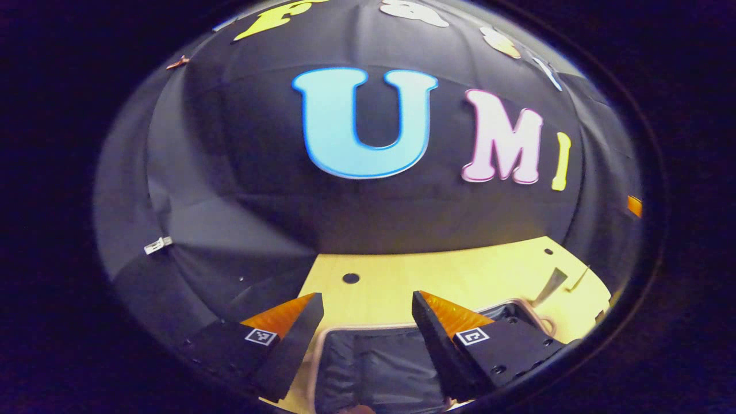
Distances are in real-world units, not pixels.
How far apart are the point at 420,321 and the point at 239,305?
2.009ft

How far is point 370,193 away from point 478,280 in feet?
1.553

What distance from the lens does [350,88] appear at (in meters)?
0.300

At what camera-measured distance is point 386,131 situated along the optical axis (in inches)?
14.38

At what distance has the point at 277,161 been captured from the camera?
15.83 inches

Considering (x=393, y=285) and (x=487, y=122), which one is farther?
(x=393, y=285)

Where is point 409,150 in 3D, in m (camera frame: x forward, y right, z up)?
(0.387, 0.095, 0.152)

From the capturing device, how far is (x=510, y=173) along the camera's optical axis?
40.9 centimetres

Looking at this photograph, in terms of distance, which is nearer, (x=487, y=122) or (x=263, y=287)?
(x=487, y=122)

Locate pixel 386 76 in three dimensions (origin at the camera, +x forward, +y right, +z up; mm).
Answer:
(283, 39, 316)

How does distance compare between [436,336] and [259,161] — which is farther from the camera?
[259,161]

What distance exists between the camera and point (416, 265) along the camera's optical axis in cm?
58.9

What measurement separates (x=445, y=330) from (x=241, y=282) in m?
0.620

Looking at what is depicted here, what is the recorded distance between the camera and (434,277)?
0.532m

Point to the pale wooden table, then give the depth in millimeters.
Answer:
(460,273), 531 millimeters

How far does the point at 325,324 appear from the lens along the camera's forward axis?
1.228 feet

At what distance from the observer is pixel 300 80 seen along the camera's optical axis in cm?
28.0

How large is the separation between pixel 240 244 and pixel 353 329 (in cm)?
42.9
